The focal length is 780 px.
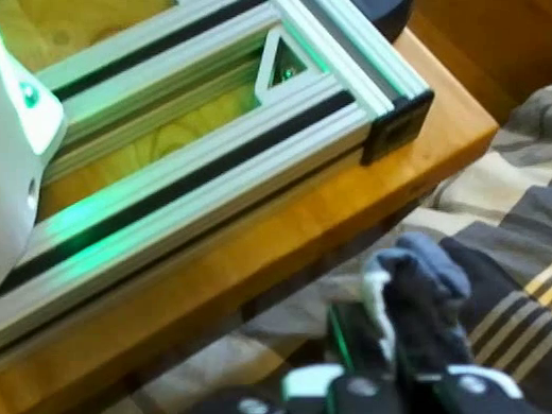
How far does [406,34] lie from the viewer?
0.464 meters

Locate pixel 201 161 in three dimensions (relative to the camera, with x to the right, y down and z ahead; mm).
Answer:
(-35, -21, 365)

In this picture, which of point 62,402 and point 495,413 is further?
point 62,402

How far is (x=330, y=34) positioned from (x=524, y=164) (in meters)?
0.275

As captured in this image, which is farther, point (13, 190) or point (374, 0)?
point (374, 0)

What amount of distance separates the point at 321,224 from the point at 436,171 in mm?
77

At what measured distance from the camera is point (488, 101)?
1.384 metres

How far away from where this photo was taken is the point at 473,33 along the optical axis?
1.459m

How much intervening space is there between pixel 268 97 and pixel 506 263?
207mm

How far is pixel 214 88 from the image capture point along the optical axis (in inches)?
16.54

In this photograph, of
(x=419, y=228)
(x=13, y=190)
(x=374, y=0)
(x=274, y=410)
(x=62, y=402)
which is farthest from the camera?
(x=419, y=228)

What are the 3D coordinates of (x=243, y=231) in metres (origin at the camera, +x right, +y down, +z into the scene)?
(-0.016, 0.013, 0.387)

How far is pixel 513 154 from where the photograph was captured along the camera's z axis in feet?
2.128

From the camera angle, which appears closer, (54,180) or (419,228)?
(54,180)

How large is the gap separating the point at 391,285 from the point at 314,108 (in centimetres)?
22.6

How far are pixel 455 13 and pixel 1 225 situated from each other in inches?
51.03

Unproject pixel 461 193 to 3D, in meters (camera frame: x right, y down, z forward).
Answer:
(0.138, -0.009, 0.596)

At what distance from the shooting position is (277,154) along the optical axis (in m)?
0.371

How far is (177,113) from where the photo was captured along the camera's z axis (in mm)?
417

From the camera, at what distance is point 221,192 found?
1.175ft

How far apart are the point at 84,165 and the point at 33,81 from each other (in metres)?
0.057

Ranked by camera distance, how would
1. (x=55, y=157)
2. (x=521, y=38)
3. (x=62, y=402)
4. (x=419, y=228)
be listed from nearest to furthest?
(x=62, y=402)
(x=55, y=157)
(x=419, y=228)
(x=521, y=38)

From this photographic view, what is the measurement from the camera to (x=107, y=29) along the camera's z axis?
450 mm
